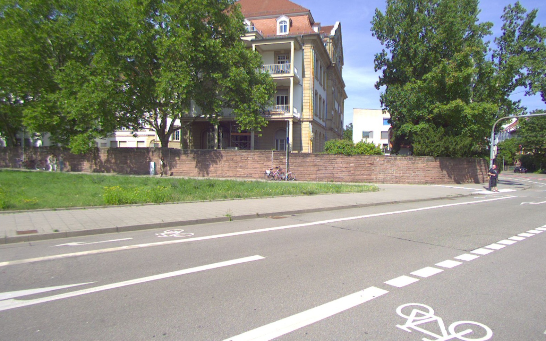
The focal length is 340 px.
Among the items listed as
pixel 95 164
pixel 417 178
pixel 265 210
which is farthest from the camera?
pixel 95 164

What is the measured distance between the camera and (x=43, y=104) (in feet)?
101

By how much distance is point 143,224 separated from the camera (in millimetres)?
8419

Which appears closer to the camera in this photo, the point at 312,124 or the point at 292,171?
the point at 292,171

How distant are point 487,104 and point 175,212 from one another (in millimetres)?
26690

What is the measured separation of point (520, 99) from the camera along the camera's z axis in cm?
2847

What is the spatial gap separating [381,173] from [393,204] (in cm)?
1382

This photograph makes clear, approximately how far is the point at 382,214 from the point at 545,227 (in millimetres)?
4279

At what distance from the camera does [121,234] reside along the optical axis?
7710mm

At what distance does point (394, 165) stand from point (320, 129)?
17963 millimetres

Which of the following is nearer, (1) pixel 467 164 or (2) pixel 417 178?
(2) pixel 417 178

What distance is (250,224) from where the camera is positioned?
29.8 ft

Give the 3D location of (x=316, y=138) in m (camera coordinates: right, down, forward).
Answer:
(5.48, -3.91, 43.20)

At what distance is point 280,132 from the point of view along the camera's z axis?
134 feet

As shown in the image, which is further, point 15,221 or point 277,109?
point 277,109

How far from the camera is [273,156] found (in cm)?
2748

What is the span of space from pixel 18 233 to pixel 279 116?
31434 millimetres

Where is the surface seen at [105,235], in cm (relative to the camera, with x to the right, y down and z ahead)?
(-363, 136, 757)

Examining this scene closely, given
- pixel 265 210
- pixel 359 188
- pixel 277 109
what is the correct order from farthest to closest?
pixel 277 109
pixel 359 188
pixel 265 210

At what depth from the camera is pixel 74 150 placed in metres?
30.6

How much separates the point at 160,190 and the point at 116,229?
677 cm

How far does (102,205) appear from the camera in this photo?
10.5 m

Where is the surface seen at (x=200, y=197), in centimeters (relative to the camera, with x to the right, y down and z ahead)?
(-265, 97, 1274)
